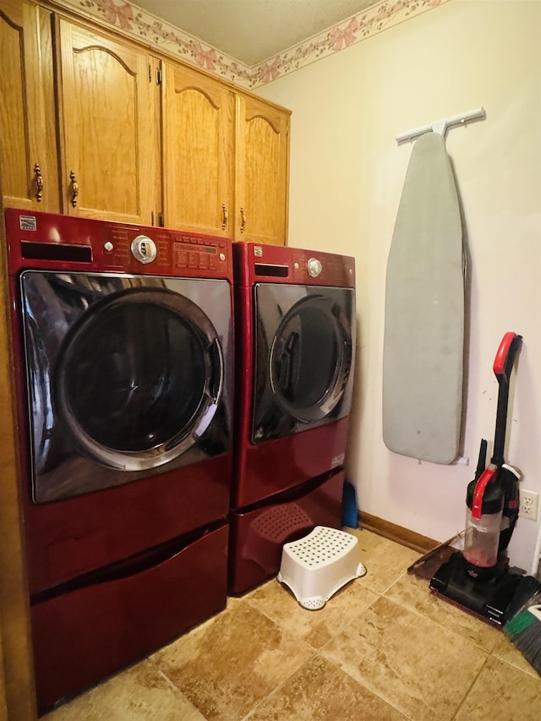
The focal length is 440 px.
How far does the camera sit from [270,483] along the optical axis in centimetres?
172

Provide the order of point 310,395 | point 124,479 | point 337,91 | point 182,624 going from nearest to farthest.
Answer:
point 124,479, point 182,624, point 310,395, point 337,91

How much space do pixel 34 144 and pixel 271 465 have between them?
55.7 inches

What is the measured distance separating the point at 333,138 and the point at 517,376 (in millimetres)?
1427

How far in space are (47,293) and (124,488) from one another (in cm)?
58

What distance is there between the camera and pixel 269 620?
5.22 feet

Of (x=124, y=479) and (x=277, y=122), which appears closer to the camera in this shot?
(x=124, y=479)

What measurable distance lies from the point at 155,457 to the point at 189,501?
0.22 meters

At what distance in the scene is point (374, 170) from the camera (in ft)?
6.83

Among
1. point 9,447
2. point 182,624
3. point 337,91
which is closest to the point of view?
point 9,447

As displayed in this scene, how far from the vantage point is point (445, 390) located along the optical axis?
1.82m

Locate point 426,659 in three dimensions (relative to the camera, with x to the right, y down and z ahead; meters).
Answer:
(0.50, 0.96, 1.42)

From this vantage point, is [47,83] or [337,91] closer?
[47,83]

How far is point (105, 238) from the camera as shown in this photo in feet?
3.83

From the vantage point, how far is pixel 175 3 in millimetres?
2033

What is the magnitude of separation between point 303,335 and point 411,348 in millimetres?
520

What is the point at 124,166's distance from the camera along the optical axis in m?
1.75

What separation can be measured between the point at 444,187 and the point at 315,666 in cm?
179

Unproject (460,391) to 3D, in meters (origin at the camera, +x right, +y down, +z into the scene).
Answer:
(0.77, 0.13, 1.80)

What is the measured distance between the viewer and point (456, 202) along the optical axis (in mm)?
1773

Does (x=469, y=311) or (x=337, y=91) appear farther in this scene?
(x=337, y=91)

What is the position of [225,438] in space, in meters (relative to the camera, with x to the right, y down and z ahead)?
(-0.15, 0.26, 1.50)

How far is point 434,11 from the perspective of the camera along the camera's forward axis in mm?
1838
